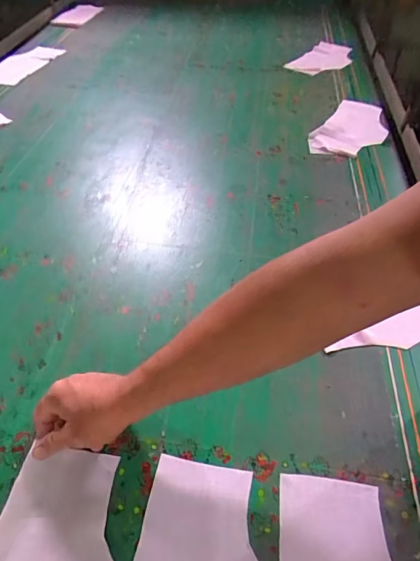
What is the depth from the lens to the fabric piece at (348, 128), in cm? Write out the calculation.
Opposite edges: (308, 134), (388, 134)
True span across the line of sight ≈ 20.4 cm
Span in pixels = 388 - 308 = 80 px
Focal length ≈ 400 px
Depth = focal length × true span / span in pixels = 400 × 20.4 / 80 = 102.0 cm
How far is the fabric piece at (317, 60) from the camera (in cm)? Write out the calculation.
Opposite edges: (283, 66), (351, 50)
True span across the line of sight ≈ 23.6 cm
Span in pixels = √((351 - 283)² + (66 - 50)²) = 70 px
Depth = focal length × true span / span in pixels = 400 × 23.6 / 70 = 134.9 cm
